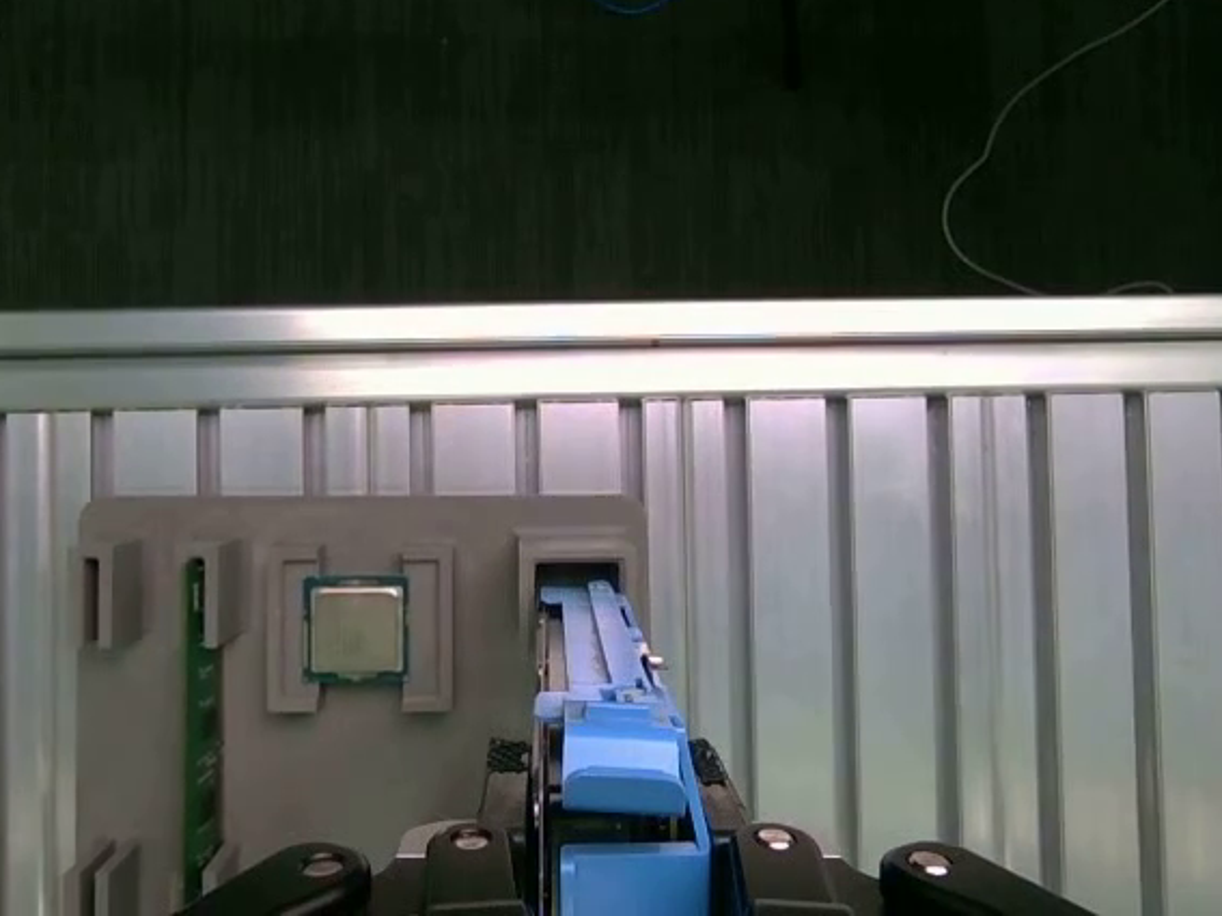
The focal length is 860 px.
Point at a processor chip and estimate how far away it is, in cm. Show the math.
Position in the image: (356, 615)
Opposite edges: (355, 578), (355, 679)
Span in pixels = 679 - 578 = 101 px
Actual span ≈ 3.5 cm
Depth = focal length · actual span / span in pixels = 860 · 3.5 / 101 = 29.8 cm
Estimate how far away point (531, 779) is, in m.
0.134
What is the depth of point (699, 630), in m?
0.321
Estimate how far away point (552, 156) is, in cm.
114.6
